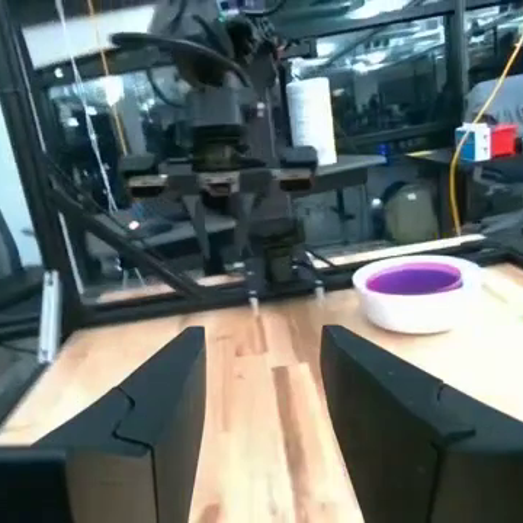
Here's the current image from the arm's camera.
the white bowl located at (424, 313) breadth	13.4 centimeters
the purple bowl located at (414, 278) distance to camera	64.1 centimeters
